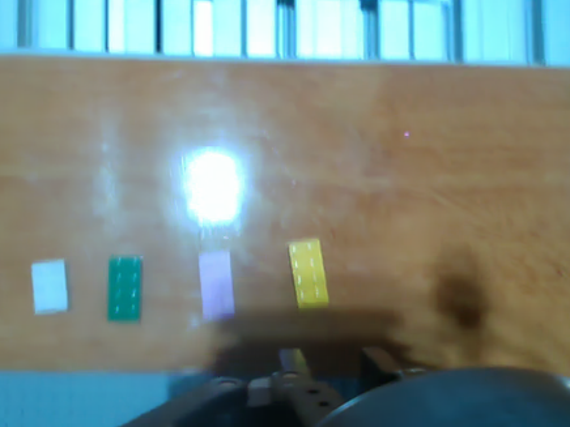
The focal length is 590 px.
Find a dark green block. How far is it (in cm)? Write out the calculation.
Location: (126, 264)
Edge pixels: (123, 321), (125, 257)
Apparent span = √((125 − 123)² + (321 − 257)²) = 64 px
Physical span ≈ 3.2 cm
Distance from the camera = focal length × physical span ÷ apparent span = 590 × 3.2 ÷ 64 = 29.5 cm
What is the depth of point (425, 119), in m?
0.316
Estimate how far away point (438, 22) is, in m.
0.321
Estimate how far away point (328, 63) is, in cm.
31.6
